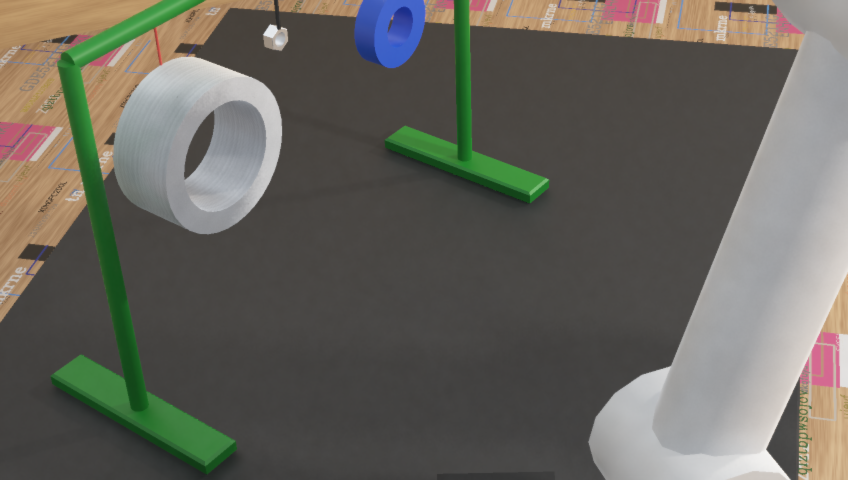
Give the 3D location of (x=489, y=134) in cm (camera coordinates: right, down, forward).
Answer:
(6.1, -9.8, 130.4)

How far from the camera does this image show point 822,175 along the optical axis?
66.5 centimetres

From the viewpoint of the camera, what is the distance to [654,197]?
121.1cm

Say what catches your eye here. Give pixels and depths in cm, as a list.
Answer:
- nut (275,38): 98.5 cm

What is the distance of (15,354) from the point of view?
3.514 feet

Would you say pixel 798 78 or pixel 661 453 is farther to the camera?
pixel 661 453

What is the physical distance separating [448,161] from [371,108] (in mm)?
138

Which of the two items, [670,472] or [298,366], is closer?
[670,472]

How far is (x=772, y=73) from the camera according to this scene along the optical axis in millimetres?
1377

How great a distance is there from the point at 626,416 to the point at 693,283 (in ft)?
1.13

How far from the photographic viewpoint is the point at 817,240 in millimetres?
681

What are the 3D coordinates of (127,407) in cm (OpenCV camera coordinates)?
(-21.2, 12.0, 100.1)

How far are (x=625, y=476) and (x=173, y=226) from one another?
1.811ft

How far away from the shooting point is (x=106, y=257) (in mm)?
916

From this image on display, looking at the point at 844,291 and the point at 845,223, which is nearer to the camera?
the point at 845,223

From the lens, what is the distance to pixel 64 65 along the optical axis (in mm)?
835

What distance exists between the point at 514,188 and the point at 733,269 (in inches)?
20.14

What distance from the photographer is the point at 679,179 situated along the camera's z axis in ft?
4.04
